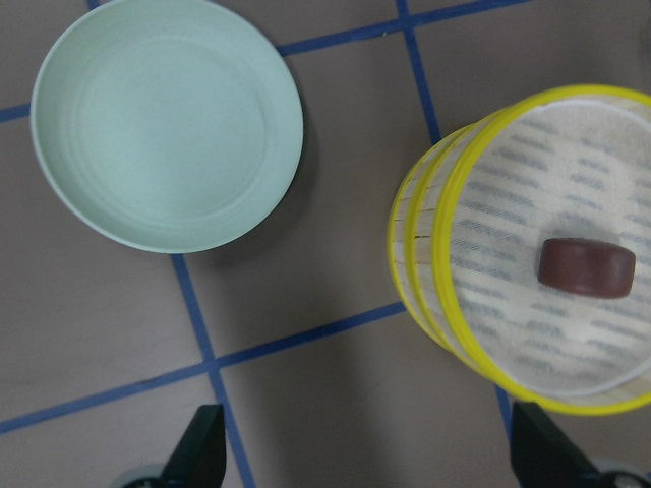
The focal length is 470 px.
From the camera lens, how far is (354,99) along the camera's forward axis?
1.329 feet

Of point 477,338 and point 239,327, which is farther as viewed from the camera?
point 239,327

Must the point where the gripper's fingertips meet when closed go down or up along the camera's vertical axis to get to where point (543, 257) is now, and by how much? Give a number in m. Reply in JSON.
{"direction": "up", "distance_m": 0.048}

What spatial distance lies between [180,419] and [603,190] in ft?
1.25

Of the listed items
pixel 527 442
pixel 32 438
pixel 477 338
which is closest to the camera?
pixel 527 442

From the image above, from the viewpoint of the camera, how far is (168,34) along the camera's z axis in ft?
1.23

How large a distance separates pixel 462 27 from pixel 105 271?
37.0 cm

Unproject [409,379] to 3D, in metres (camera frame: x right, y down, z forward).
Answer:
(0.071, 0.123, 0.422)

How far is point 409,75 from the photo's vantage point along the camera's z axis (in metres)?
0.41

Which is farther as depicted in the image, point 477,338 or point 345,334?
point 345,334

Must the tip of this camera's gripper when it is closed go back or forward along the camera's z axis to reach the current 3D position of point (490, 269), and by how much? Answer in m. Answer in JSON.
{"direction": "forward", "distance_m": 0.176}

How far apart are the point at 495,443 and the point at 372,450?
0.383ft

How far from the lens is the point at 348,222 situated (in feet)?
1.34

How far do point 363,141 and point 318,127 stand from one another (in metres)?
0.04

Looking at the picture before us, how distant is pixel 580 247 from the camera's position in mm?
311

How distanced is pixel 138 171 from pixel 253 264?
12.0cm

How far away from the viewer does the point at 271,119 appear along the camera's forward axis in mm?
388

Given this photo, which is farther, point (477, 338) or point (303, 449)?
point (303, 449)

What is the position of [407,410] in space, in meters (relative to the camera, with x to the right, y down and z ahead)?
(0.070, 0.150, 0.423)

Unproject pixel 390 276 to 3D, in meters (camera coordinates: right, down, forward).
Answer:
(0.053, 0.029, 0.416)

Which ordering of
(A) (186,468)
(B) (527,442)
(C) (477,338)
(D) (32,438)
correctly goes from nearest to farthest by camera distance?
(A) (186,468) < (B) (527,442) < (C) (477,338) < (D) (32,438)

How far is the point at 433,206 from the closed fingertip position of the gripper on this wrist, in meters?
0.18

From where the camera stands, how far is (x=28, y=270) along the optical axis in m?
0.38

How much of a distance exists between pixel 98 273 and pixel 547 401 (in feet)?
1.15

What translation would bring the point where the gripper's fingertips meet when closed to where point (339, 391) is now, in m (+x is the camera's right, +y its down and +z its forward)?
(-0.004, 0.073, 0.254)

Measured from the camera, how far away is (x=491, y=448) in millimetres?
436

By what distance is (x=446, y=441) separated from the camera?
0.43m
